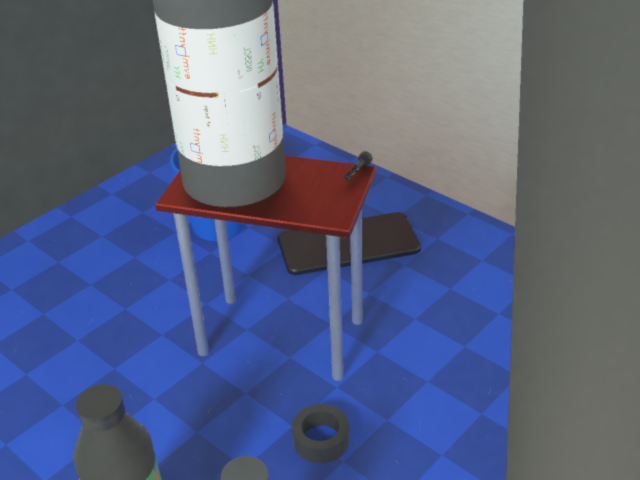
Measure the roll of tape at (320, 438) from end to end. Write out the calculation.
Real size ≈ 5.1 cm
Edges: (320, 404), (320, 463)
Size in pixels = 463 − 404 = 59 px
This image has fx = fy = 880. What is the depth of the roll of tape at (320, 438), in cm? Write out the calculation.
Distance from the camera = focal length × real size ÷ size in pixels = 880 × 5.1 ÷ 59 = 76.1 cm
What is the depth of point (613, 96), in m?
0.192
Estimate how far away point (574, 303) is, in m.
0.235
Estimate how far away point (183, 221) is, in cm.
73.6
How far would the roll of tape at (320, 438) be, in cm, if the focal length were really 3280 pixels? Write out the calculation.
Distance from the camera = focal length × real size ÷ size in pixels = 3280 × 5.1 ÷ 59 = 283.5 cm
